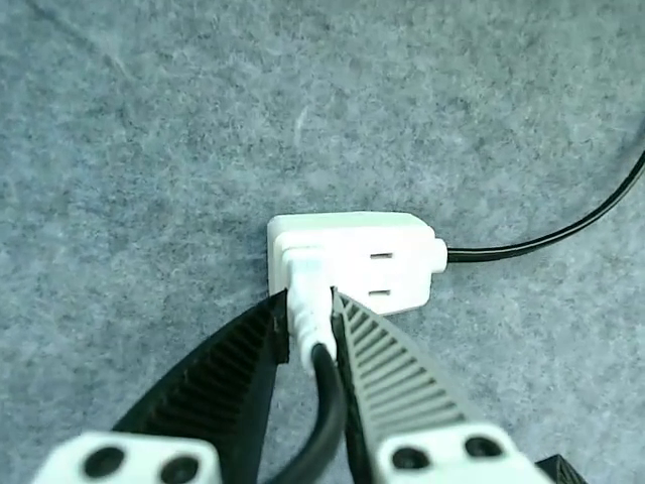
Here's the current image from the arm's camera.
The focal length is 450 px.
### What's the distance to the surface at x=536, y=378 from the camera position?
Roughly 19.4 cm.

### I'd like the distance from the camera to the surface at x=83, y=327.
Roughly 14.1 cm.

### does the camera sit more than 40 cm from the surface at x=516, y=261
No.

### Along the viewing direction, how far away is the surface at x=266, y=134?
Roughly 14.5 cm.

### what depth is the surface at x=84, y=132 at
Roughly 13.1 cm.

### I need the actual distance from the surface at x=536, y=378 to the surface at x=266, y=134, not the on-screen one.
Roughly 15.0 cm.

